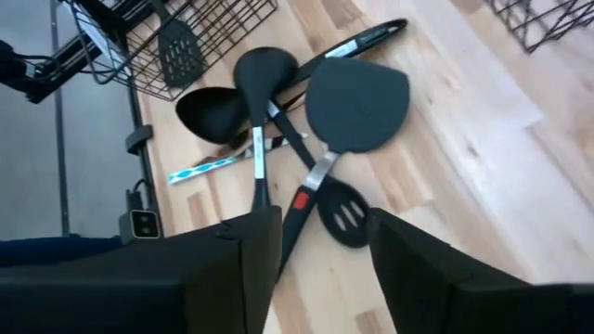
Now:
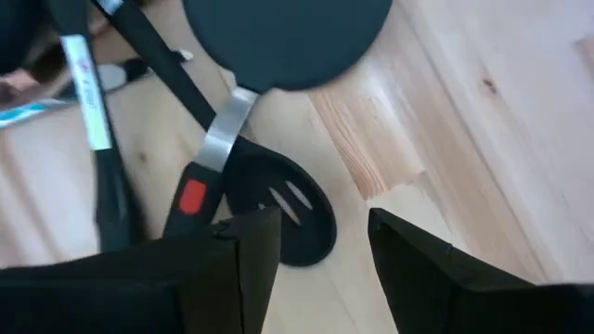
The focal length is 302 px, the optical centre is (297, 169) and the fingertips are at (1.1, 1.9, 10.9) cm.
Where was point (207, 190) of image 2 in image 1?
[308, 198]
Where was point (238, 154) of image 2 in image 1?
[326, 183]
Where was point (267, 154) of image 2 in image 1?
[341, 183]
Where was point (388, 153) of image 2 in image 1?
[410, 188]
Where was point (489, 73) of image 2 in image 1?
[472, 145]
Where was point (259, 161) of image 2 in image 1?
[336, 188]
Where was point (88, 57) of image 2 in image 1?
[261, 135]
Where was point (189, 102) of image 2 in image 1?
[303, 156]
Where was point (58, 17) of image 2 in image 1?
[253, 119]
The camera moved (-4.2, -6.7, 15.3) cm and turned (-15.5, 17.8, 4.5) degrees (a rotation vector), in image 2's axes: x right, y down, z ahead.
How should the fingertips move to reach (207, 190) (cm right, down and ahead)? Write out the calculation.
In image 1: (308, 198)
Lens distortion: small
With the camera's turn undone = (308, 198) rotated by (15.5, -17.8, -4.5) degrees = (210, 117)
Parallax in y = 117 - 190 = -73 px
Pixels from centre = 117 - 169 = -52 px
Depth = (focal length · move down - pixels from centre · move ahead) / parallax = (302 · (-6.7) - (-52) · 15.3) / (-73) = (-2023.4 - (-795.6)) / (-73) = -1227.8 / (-73) = 16.8 cm
Right of the camera = (x - centre x) · depth / focal length = (207 - 297) · 16.8 / 302 = -5.0 cm
Down from the camera = (y - centre y) · depth / focal length = (190 - 169) · 16.8 / 302 = 1.2 cm
Offset = (right, down, depth) - fingertips = (-5.0, 1.2, 16.8) - (1.1, 1.9, 10.9) = (-6.1, -0.7, 5.9) cm
If I closed now, would that point be between the fingertips? no
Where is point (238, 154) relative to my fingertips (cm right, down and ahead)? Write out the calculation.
In image 1: (326, 183)
Lens distortion: small
With the camera's turn undone = (326, 183) rotated by (15.5, -17.8, -4.5) degrees = (228, 100)
Parallax in y = 100 - 154 = -54 px
Pixels from centre = 100 - 169 = -69 px
Depth = (focal length · move down - pixels from centre · move ahead) / parallax = (302 · (-6.7) - (-69) · 15.3) / (-54) = (-2023.4 - (-1055.7)) / (-54) = -967.7 / (-54) = 17.9 cm
Right of the camera = (x - centre x) · depth / focal length = (238 - 297) · 17.9 / 302 = -3.5 cm
Down from the camera = (y - centre y) · depth / focal length = (154 - 169) · 17.9 / 302 = -0.9 cm
Offset = (right, down, depth) - fingertips = (-3.5, -0.9, 17.9) - (1.1, 1.9, 10.9) = (-4.6, -2.8, 7.0) cm
If I closed now, would that point be between the fingertips? no
